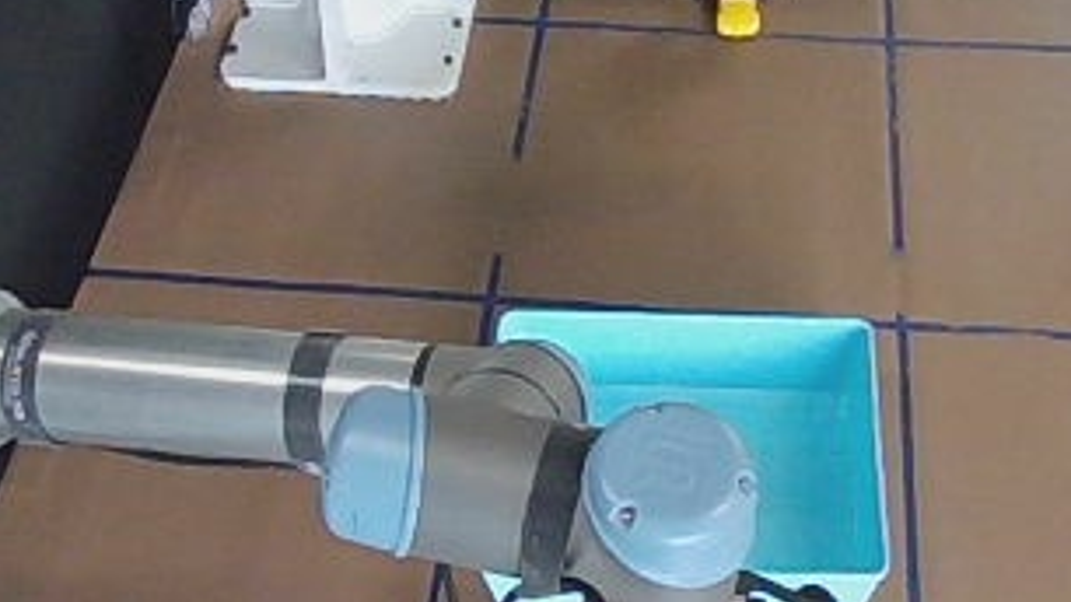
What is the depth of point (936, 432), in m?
1.170
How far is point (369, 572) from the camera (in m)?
1.089
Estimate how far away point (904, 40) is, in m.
1.467
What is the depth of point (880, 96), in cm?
141.4
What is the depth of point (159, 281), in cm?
126.4
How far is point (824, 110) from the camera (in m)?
1.403
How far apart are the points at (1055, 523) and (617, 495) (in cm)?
68.6
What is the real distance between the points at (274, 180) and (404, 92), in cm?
17.2
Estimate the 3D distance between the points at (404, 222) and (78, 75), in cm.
43.6
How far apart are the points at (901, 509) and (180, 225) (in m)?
0.766
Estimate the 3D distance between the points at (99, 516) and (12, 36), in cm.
50.0
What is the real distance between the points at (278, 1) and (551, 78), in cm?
32.9
